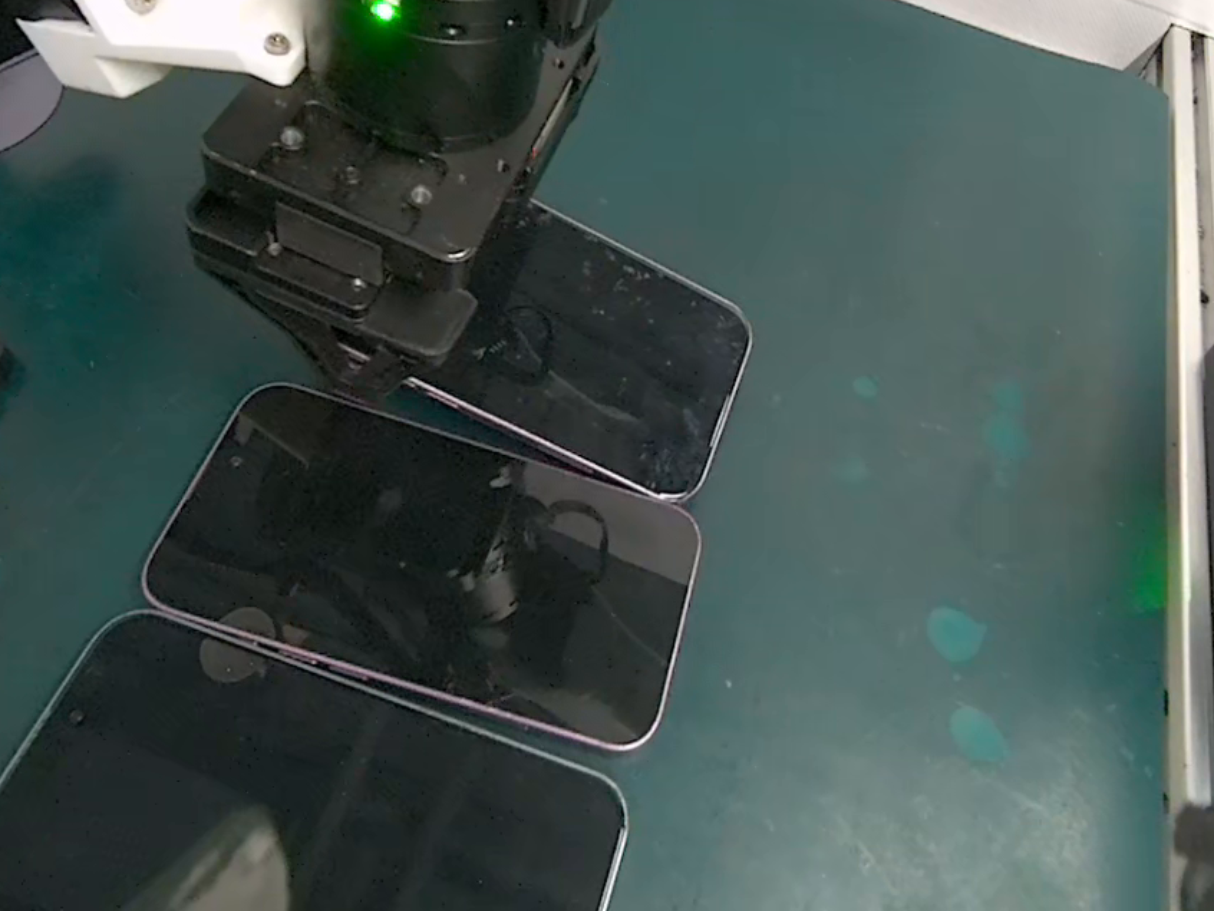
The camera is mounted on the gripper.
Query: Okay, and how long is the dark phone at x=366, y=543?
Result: 14.8 centimeters.
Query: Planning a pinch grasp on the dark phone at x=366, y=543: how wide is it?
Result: 7.0 centimeters.
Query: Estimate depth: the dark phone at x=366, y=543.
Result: 28.2 centimeters.
